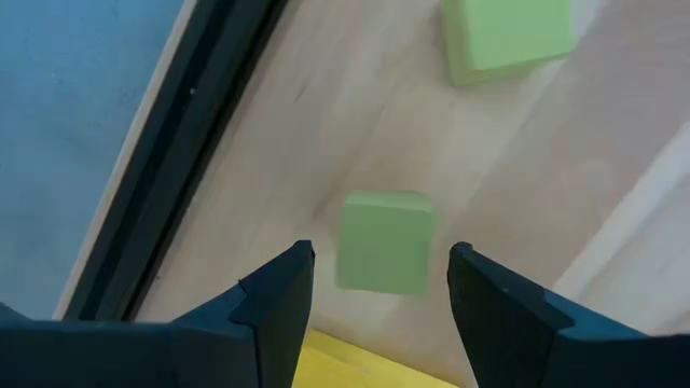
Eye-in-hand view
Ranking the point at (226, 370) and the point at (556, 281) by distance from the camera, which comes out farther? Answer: point at (556, 281)
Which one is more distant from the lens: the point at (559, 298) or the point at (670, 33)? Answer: point at (670, 33)
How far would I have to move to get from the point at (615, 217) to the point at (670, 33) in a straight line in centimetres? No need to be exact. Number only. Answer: 6
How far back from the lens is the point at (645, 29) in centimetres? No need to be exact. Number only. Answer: 12
